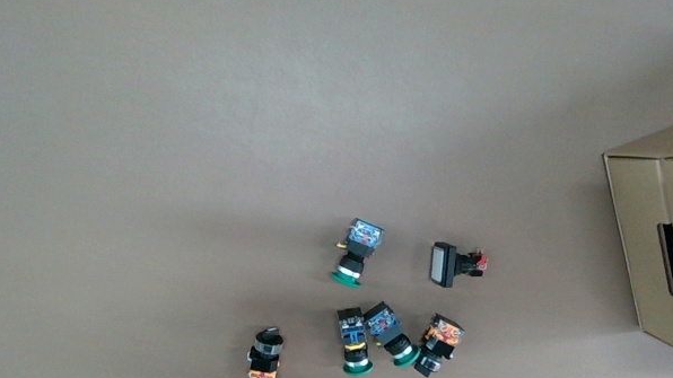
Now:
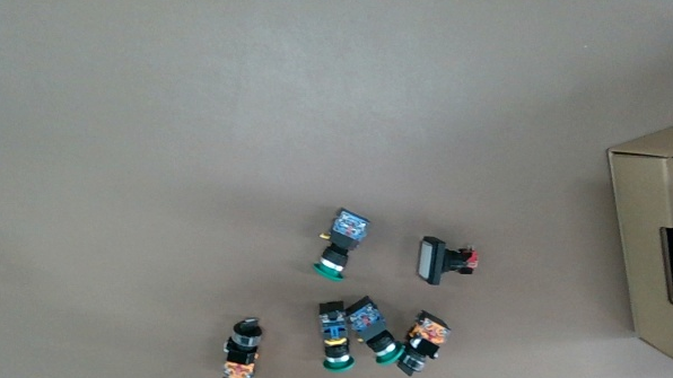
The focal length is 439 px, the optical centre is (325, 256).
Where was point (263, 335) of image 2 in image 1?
[284, 343]
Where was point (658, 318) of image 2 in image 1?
[661, 311]
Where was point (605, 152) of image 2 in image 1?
[601, 157]
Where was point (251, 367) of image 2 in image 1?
[273, 374]
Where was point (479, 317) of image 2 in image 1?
[490, 317]
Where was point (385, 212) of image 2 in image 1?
[397, 221]
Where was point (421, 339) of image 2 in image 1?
[437, 340]
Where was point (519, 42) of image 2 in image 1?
[516, 57]
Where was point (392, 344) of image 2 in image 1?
[409, 347]
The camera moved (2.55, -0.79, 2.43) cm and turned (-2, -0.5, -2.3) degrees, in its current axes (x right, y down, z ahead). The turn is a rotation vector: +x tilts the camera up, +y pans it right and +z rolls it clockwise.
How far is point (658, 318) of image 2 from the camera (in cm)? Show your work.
In image 1: (661, 311)
Lens distortion: small
Without the rotation = (661, 311) rotated by (2, 0.5, 2.3) degrees = (663, 309)
Parallax in y = 309 - 318 = -9 px, too small to triangulate
Depth by eye ≈ 49.1 cm
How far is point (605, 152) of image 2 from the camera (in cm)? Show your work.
In image 1: (601, 157)
Lens distortion: small
Without the rotation = (601, 157) rotated by (2, 0.5, 2.3) degrees = (613, 152)
Parallax in x = 613 - 605 = 8 px, too small to triangulate
Depth by eye ≈ 48.9 cm
